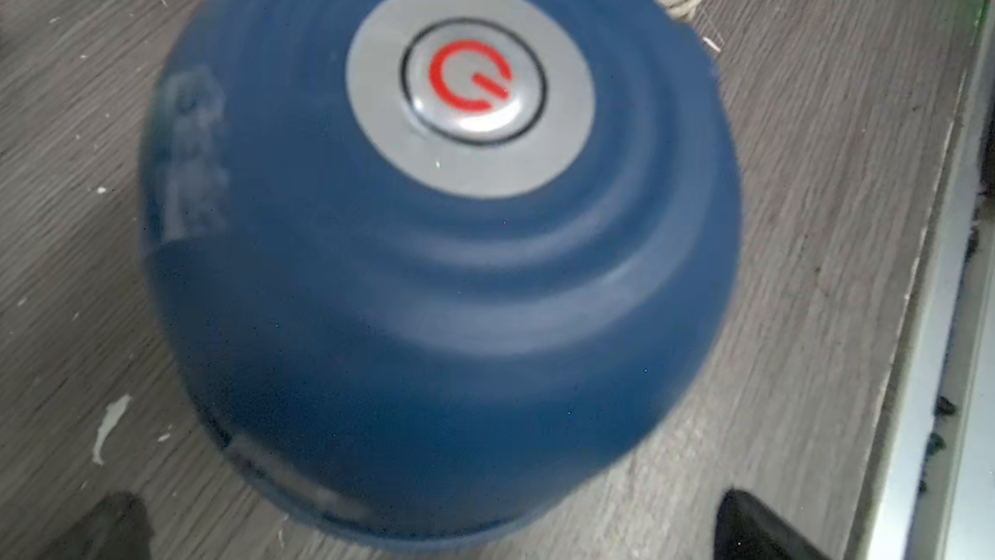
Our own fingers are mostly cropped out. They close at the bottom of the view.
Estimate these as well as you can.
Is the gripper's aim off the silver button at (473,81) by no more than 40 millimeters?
No.
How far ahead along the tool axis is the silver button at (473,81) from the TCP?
Roughly 0.7 centimeters.
